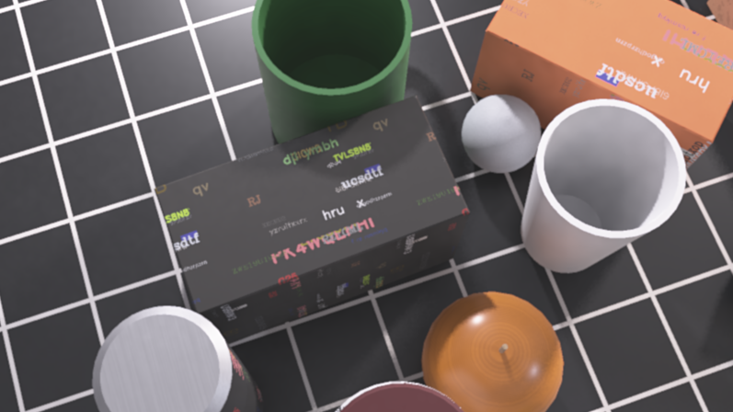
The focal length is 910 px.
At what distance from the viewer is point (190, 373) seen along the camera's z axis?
0.341 meters

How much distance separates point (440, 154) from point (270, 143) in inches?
4.96

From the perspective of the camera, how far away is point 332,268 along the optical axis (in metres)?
0.418

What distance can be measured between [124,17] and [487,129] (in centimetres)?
23.1

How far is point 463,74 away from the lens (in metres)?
0.533

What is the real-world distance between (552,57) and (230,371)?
0.230 metres

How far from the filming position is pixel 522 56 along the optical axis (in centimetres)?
46.6

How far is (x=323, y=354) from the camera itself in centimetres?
47.8

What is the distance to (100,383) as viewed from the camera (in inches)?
13.34

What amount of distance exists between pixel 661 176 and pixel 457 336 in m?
0.122

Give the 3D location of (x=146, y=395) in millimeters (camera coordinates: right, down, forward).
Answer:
(-82, 71, 338)

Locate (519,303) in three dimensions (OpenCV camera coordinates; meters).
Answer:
(0.073, 0.047, 0.435)

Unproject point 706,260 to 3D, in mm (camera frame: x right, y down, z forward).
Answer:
(186, 30, 497)

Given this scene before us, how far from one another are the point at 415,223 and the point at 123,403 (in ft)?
0.504

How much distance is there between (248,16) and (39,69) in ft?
0.417

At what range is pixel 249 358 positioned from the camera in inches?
18.76

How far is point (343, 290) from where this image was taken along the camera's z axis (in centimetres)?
46.4

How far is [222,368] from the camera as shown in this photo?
0.342 m
